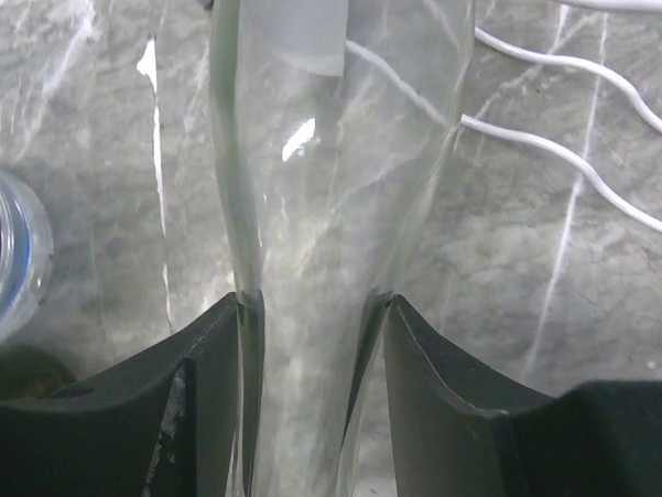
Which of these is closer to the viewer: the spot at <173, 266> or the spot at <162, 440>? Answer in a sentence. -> The spot at <162, 440> sits closer.
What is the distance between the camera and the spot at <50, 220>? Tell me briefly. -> 23.3 centimeters from the camera.
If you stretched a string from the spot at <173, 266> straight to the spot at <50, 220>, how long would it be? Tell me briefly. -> About 6.7 centimeters.
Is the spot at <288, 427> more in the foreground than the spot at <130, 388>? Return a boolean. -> false
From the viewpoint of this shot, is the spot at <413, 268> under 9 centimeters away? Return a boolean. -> false
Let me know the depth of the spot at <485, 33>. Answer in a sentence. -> It's about 22.3 centimeters away.
